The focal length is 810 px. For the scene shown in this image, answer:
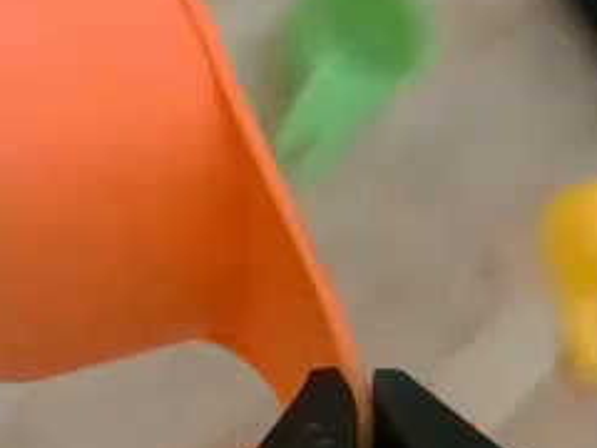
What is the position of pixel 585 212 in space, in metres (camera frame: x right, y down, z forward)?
(0.179, -0.006, 0.508)

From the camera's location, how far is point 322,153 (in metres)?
0.456

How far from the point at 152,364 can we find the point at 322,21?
201 mm

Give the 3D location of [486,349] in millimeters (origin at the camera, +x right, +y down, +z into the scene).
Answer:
(109, 73, 467)

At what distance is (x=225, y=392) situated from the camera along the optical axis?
0.379 metres

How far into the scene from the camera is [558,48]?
0.596 meters

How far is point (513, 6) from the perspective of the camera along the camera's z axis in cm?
58.8

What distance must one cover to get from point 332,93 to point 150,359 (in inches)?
6.36

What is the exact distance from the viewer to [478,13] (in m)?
0.566

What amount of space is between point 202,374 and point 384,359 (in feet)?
0.347

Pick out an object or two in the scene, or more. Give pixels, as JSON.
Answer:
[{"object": "orange cup", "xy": [65, 175]}]

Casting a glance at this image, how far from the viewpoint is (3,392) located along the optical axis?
1.083ft

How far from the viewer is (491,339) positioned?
18.57 inches

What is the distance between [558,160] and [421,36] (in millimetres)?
156

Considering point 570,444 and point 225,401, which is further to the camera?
point 570,444

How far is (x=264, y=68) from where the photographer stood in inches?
18.02
